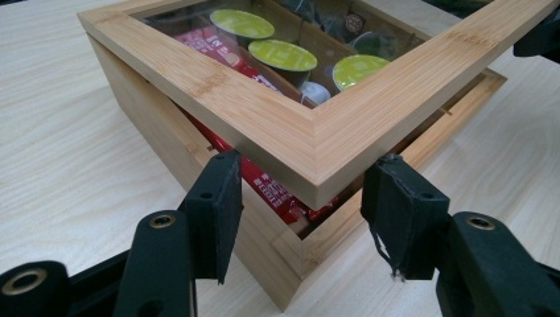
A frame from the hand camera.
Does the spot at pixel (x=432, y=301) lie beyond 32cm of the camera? nope
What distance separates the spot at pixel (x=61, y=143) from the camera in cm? 23.7cm
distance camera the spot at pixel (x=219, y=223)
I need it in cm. 7.1cm
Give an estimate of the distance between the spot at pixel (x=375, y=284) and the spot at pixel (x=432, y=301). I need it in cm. 3.8cm
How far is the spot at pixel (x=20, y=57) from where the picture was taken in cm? 29.8cm
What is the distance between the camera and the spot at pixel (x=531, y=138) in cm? 29.1cm
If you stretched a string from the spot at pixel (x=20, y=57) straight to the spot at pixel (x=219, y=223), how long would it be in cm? 36.4cm
